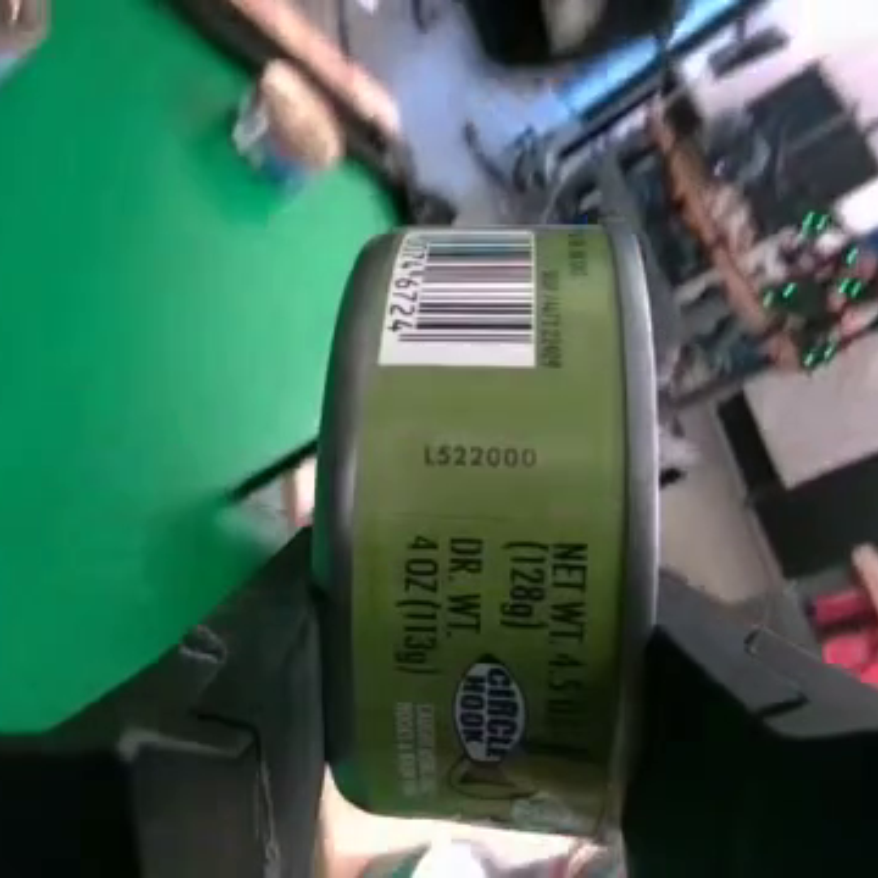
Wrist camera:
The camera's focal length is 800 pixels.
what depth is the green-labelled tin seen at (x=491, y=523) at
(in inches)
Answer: 3 inches.
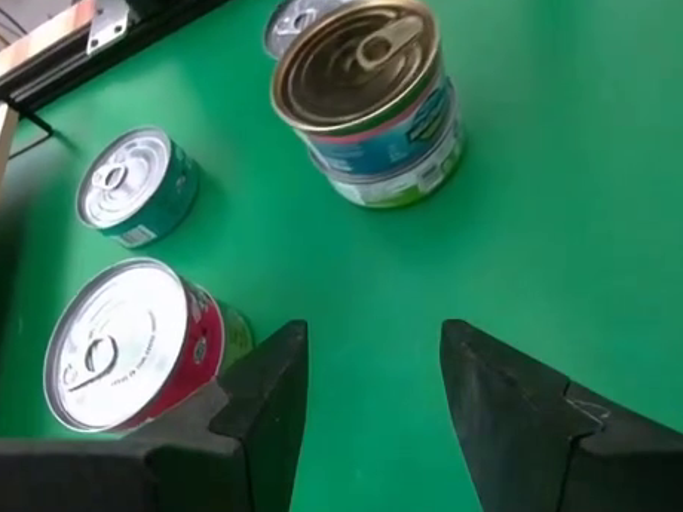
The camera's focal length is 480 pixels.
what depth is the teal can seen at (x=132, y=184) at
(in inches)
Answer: 13 inches.
